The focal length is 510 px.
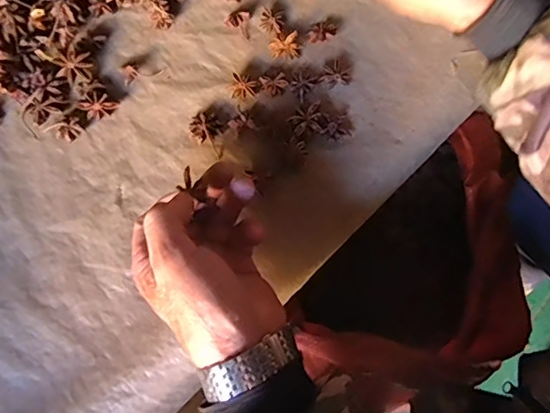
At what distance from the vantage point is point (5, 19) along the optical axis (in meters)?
0.425

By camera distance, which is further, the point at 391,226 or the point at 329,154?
the point at 391,226

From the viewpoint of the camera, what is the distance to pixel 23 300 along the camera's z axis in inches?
15.49

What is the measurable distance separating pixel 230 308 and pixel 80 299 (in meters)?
0.158

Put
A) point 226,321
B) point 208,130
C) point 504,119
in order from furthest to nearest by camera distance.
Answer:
point 208,130 > point 504,119 > point 226,321

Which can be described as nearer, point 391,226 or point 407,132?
point 407,132

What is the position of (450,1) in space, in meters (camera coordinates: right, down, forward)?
(0.112, -0.131, 0.311)

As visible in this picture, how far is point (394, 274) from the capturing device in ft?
1.974

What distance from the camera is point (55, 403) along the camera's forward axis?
14.76 inches

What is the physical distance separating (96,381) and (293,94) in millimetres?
254

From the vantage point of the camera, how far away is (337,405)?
286 mm

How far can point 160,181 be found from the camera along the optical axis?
16.07 inches

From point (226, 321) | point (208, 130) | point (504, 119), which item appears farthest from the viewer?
point (208, 130)

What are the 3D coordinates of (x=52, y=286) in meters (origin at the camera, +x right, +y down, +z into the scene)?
(-0.161, 0.057, 0.396)

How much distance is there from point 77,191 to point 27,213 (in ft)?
0.130

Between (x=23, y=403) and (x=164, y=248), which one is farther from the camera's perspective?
(x=23, y=403)

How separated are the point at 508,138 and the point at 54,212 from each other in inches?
14.05

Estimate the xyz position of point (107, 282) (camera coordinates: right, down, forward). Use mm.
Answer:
(-121, 55, 394)

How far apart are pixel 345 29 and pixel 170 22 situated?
5.85 inches

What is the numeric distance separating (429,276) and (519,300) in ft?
0.348

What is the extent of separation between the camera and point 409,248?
0.622m

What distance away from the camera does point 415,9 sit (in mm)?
323

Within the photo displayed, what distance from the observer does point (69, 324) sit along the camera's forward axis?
389 millimetres
